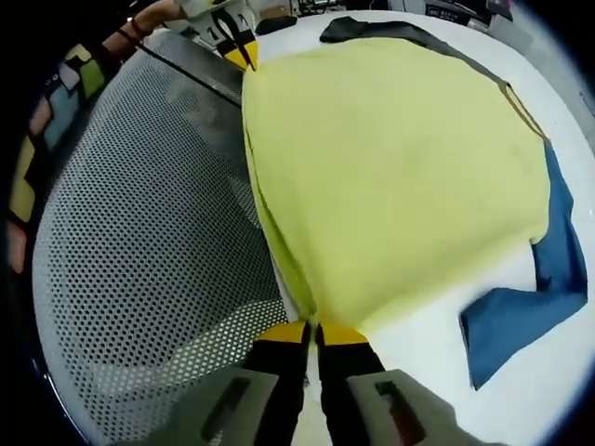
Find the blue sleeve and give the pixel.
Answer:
(525, 315)

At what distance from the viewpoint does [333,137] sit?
5.44 inches

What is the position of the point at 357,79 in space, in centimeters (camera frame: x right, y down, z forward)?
(5.0, -15.9, 15.3)

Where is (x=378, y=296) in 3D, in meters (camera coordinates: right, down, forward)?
(0.042, 0.039, 0.110)

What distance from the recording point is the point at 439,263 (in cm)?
11.3

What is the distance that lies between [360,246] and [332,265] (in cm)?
2.1

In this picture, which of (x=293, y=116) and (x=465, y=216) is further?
(x=293, y=116)

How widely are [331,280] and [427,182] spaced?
9.6 centimetres

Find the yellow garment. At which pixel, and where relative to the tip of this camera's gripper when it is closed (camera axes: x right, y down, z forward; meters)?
[390,159], offset (0.048, -0.108, -0.002)

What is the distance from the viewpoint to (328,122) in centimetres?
14.3

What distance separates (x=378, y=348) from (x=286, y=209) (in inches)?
4.58

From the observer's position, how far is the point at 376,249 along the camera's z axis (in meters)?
0.116

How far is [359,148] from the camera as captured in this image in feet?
0.433

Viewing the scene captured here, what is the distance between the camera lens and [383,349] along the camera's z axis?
110 mm

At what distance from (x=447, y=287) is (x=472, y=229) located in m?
0.050

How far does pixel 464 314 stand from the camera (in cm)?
10.1

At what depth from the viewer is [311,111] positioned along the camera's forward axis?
15.1 centimetres

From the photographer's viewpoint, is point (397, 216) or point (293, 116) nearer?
point (397, 216)

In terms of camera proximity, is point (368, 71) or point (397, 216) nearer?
point (397, 216)
